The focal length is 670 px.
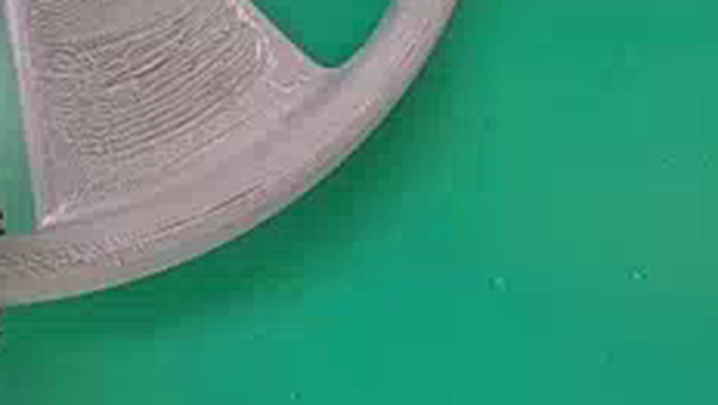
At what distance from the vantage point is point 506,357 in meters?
0.24

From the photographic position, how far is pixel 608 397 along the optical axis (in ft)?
0.85

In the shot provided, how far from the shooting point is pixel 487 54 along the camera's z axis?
0.25 metres

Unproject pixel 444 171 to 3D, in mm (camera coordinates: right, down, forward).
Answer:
(28, -10, 241)

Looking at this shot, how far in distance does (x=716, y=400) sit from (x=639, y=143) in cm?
10.8

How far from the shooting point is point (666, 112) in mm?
283

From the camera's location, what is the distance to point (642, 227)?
0.27 m

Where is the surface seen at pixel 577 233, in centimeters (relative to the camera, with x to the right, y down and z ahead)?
(7.9, 1.2, 25.9)

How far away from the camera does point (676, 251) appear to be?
278 millimetres

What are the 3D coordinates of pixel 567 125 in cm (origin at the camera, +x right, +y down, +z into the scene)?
(7.6, -2.8, 26.3)

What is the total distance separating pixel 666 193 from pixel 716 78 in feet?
0.18

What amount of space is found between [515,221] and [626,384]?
0.08m

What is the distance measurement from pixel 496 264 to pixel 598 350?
5.5cm

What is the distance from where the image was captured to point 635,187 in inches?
10.75

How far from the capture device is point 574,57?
26.8cm

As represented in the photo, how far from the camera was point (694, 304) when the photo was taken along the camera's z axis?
27.9 cm

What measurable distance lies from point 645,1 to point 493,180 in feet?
0.33
